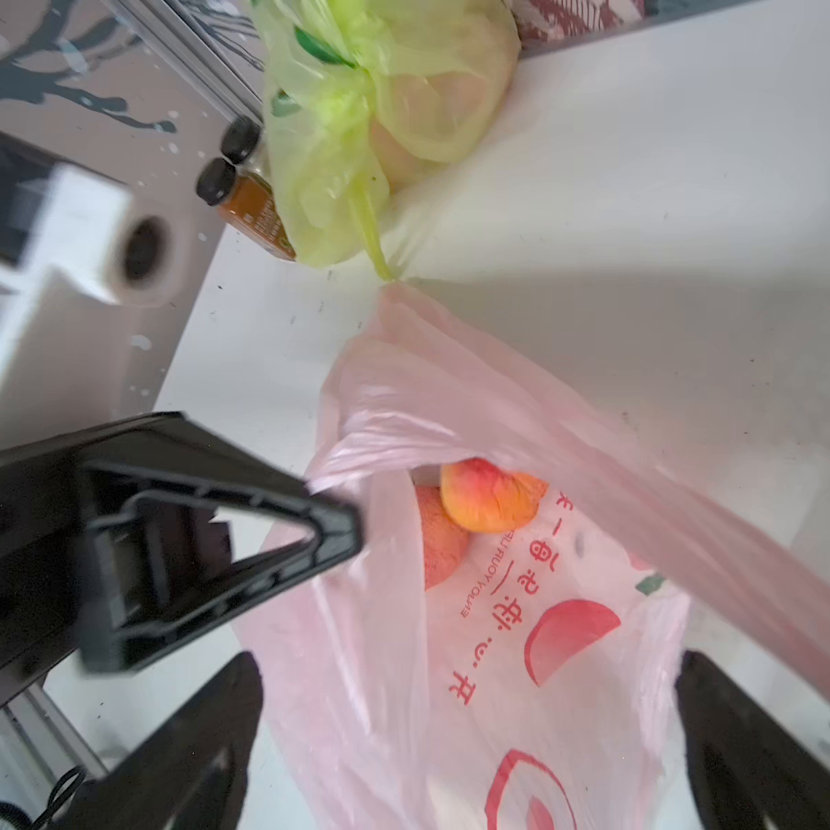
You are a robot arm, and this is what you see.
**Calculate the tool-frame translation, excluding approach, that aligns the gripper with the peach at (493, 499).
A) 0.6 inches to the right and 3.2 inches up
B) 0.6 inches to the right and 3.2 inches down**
B

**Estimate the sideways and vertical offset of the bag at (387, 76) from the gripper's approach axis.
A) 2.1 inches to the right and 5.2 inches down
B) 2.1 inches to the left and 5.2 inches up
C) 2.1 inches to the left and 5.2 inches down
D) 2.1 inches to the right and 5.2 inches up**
B

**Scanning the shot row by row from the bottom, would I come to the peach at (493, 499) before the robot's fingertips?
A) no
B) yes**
A

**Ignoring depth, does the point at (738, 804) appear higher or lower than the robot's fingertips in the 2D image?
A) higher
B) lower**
B

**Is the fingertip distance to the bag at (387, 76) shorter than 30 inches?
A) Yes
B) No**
A

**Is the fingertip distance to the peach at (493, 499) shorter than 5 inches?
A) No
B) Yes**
A

